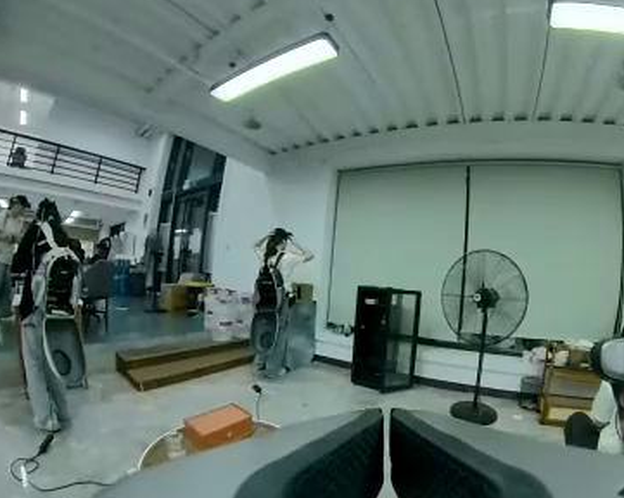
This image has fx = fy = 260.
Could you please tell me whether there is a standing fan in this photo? Yes, there is a black standing fan on the right side of the room.
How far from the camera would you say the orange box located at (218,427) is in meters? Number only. 0.89
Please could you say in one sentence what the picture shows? The picture shows a workshop-like room with several people, a large fan and a black cabinet, seen from just behind a pair of dark gripper jaws.
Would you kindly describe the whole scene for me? This is a large indoor space with white walls, a ribbed ceiling and bright strip lights. A few people are standing around, some with gear on their backs, and there is a fan, a black cabinet and a low wooden step on the floor. Two dark gripper jaws show at the bottom edge of the picture.
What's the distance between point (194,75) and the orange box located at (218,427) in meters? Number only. 2.77
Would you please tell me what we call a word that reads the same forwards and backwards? A palindrome
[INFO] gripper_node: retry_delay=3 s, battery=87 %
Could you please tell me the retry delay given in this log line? 3 s
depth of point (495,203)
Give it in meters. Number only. 2.35
